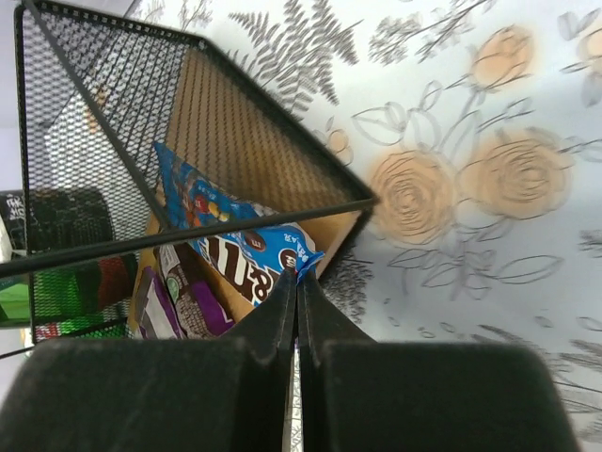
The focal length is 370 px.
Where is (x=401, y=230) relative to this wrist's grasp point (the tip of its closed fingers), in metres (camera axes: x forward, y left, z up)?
(0.007, -0.043, 0.019)

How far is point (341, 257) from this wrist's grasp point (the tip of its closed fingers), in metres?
0.04

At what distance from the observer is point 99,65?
15.3 cm

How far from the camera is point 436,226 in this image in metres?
0.14

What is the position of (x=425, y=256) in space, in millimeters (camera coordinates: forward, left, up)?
(150, -50, -11)

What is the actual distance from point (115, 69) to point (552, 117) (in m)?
0.17

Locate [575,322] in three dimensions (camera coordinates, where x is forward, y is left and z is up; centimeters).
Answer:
(11.7, -8.7, -2.9)

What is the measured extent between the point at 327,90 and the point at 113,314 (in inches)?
12.66

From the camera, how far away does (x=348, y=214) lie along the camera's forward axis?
15.5cm

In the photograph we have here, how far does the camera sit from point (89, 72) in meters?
0.14

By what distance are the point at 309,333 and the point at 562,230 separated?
0.294 ft

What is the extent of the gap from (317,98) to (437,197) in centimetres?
7.5

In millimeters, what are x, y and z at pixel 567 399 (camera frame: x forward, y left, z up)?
(122, -89, -56)

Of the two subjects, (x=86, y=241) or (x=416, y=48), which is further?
(x=86, y=241)

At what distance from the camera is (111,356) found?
33 millimetres

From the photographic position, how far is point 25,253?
1.139 feet

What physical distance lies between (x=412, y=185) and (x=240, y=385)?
0.13m

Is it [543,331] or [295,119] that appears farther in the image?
[295,119]

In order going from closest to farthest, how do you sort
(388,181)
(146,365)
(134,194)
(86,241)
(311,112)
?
(146,365) < (388,181) < (311,112) < (134,194) < (86,241)

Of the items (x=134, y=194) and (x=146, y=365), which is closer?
(x=146, y=365)

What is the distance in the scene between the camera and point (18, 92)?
189 mm

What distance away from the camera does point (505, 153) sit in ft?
0.40

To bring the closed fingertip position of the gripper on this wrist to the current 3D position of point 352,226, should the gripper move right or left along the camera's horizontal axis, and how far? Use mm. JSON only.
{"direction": "right", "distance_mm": 24}

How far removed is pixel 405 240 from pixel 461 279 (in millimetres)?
27

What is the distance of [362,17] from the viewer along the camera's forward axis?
0.499ft

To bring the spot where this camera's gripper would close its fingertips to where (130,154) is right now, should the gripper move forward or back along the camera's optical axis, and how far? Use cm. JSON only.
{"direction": "back", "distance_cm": 3.7}

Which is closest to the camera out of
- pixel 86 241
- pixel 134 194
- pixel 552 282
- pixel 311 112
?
pixel 552 282
